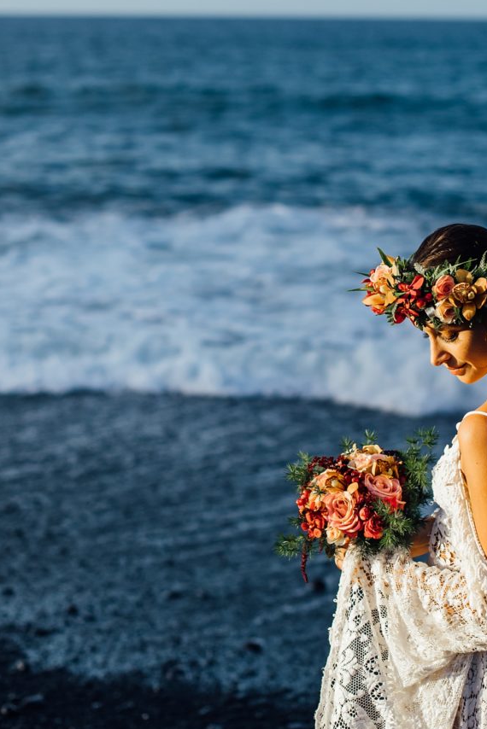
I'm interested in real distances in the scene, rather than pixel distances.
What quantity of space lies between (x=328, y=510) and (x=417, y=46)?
7234 cm

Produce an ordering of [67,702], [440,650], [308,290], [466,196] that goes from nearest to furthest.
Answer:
[440,650], [67,702], [308,290], [466,196]

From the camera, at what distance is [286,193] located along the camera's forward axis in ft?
63.7

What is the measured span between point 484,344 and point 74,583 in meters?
3.77

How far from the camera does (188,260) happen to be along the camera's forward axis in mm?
13851

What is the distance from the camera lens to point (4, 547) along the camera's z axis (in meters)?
6.29

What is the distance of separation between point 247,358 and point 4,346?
2.23 meters

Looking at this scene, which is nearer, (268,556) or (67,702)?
(67,702)

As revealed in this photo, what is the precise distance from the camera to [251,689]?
198 inches

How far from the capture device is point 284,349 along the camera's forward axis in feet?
32.0

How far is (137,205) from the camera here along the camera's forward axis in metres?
18.2

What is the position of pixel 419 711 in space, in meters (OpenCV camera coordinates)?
(0.44, 0.87, 2.69)

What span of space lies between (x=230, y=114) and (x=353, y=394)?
76.1 ft

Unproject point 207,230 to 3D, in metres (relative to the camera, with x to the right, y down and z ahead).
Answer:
(-0.54, -2.03, 16.17)

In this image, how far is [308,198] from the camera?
19034 mm

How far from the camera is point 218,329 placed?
1046 centimetres

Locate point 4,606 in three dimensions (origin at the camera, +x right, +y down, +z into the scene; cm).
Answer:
(-124, 126, 568)

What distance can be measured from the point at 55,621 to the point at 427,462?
3433mm

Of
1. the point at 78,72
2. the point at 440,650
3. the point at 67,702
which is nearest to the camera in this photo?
the point at 440,650

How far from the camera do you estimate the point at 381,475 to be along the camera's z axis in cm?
262

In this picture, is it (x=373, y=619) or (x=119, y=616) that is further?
(x=119, y=616)

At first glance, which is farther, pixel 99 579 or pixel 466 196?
pixel 466 196

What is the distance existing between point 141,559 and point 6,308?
18.5 feet
